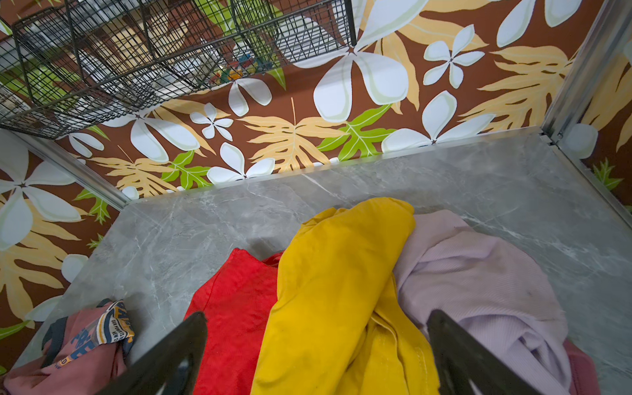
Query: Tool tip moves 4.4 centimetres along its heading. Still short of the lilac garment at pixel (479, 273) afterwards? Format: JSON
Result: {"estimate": true}
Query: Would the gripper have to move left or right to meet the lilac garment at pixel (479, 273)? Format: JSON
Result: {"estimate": "right"}
